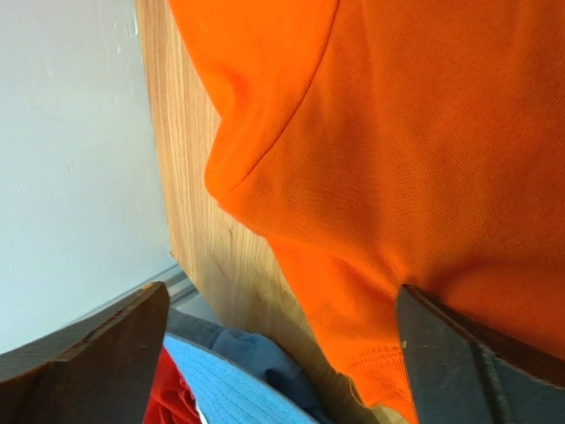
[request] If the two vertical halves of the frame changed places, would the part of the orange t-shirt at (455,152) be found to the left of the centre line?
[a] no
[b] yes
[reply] [b]
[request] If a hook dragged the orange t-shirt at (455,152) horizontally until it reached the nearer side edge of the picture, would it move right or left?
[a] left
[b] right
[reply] [b]
